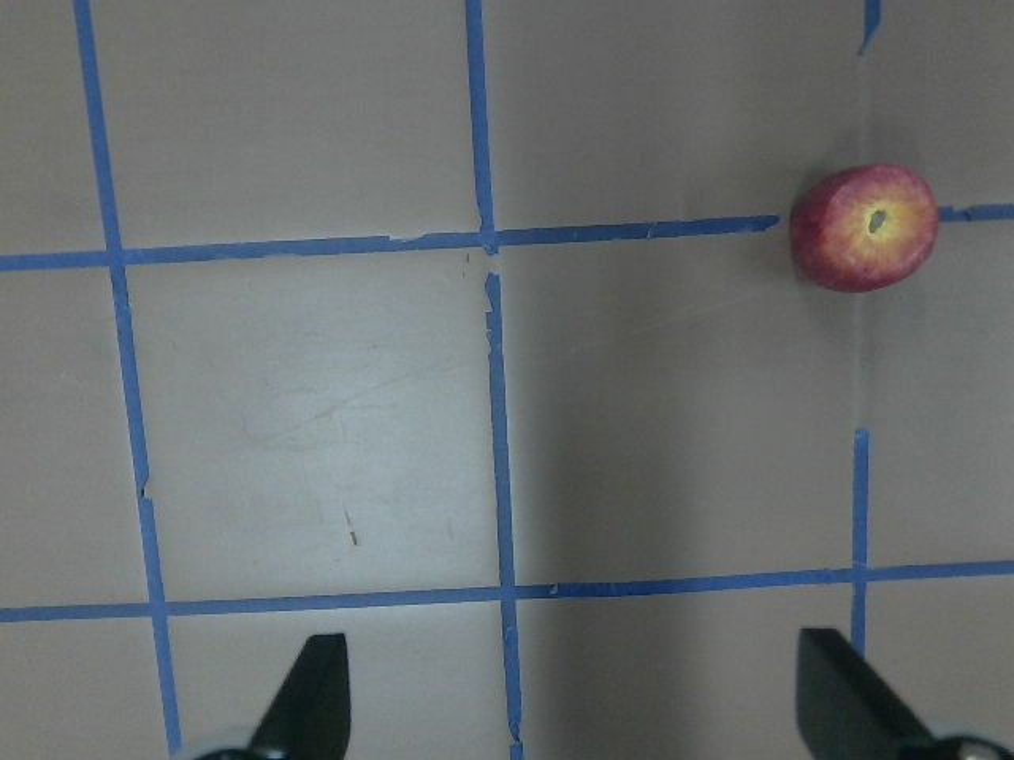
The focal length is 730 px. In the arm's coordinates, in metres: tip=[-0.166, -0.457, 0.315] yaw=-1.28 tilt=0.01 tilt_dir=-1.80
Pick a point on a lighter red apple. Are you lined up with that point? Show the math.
Lighter red apple: pixel (864, 225)
Going straight down, the gripper lands at: (528, 410)
Gap right in the picture ≈ 0.186 m
Gap up in the picture ≈ 0.111 m
Picture right, in the arm's axes = (cos(yaw), sin(yaw)) = (cos(-1.28), sin(-1.28)) = (0.287, -0.958)
Picture up, in the arm's axes = (-sin(yaw), cos(yaw)) = (0.958, 0.287)
Move = gap right × picture right + gap up × picture up = 0.186 × (0.287, -0.958) + 0.111 × (0.958, 0.287) = (0.160, -0.146) m
New position = tip + move = (-0.166, -0.457) + (0.160, -0.146) = (-0.006, -0.603) m
Distance to move = √(0.160² + (-0.146)²) = 0.217 m
Lined up (within 0.02 m)? 0.217 ≥ 0.02, so no
